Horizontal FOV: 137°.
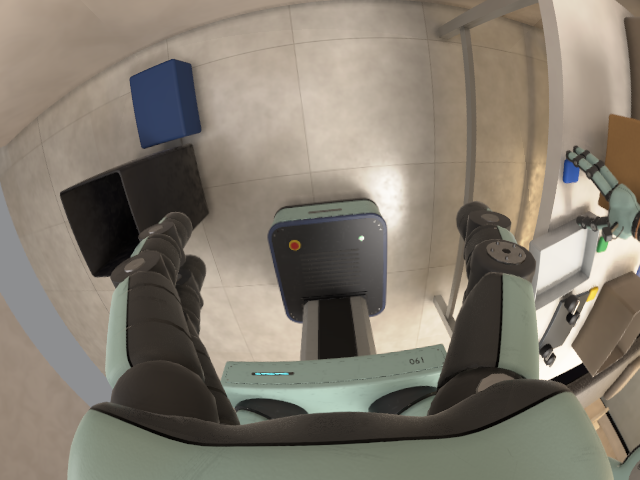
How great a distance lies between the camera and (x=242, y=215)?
1301mm

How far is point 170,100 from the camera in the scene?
87.2cm

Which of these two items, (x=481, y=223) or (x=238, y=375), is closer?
(x=481, y=223)

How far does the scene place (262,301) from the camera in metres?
1.55

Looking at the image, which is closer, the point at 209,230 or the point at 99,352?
the point at 209,230

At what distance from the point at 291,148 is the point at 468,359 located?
1196 millimetres

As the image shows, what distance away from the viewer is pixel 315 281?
1164mm

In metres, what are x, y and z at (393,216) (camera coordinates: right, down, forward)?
(0.367, -0.117, 1.302)

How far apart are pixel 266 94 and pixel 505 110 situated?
3.859ft

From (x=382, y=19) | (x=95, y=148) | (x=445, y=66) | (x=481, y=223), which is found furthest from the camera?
(x=95, y=148)

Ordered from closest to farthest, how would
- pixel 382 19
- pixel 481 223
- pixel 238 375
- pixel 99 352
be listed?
pixel 481 223 < pixel 238 375 < pixel 382 19 < pixel 99 352

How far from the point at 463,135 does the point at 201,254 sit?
1.51 m

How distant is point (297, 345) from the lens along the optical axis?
5.683 ft

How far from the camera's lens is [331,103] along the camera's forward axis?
1060mm

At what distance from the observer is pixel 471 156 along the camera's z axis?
0.94 metres

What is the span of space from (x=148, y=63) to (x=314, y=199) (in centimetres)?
110.9

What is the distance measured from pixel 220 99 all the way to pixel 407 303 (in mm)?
1516

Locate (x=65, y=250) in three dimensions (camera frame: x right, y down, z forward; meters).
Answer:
(-1.965, 0.081, 1.409)

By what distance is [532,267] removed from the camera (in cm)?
7.5

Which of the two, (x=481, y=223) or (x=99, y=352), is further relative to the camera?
(x=99, y=352)

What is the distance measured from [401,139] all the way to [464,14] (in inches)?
25.13

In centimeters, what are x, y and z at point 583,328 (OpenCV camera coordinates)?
(110.5, 37.1, 69.1)

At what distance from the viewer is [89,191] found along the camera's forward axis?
82.4 centimetres
